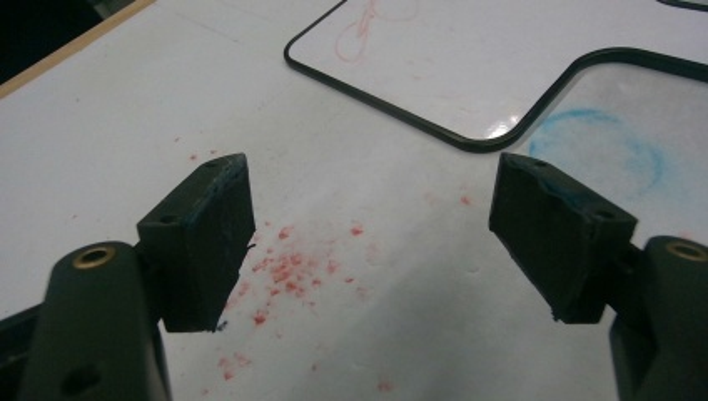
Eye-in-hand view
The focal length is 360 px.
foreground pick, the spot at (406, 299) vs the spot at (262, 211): the spot at (406, 299)
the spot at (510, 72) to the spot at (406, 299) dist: 4.7in
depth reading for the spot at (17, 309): 6.7in
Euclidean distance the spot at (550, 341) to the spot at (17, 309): 8.9in
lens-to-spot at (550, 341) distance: 4.4in
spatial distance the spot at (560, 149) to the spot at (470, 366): 3.7in
